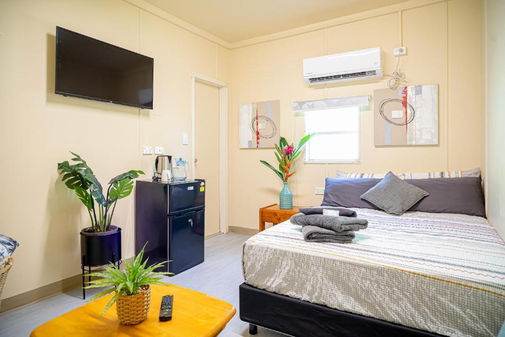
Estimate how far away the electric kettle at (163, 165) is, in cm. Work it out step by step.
Edge pixels: (160, 154), (160, 177)
Physical span ≈ 24.8 cm
Span in the image = 177 − 154 = 23 px
Focal length ≈ 300 px
Depth = focal length × physical span ÷ span in the image = 300 × 24.8 ÷ 23 = 323.5 cm
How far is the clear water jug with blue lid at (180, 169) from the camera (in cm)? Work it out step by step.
Edge pixels: (180, 157), (180, 181)
Physical span ≈ 26.7 cm
Span in the image = 181 − 157 = 24 px
Depth = focal length × physical span ÷ span in the image = 300 × 26.7 ÷ 24 = 333.8 cm
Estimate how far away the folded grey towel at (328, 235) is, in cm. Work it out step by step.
Edge pixels: (301, 233), (355, 235)
Physical span ≈ 34.5 cm
Span in the image = √((355 − 301)² + (235 − 233)²) = 54 px
Depth = focal length × physical span ÷ span in the image = 300 × 34.5 ÷ 54 = 191.7 cm
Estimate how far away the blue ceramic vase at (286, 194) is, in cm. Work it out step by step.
Edge pixels: (286, 182), (286, 209)
Physical span ≈ 34.6 cm
Span in the image = 209 − 182 = 27 px
Depth = focal length × physical span ÷ span in the image = 300 × 34.6 ÷ 27 = 384.4 cm
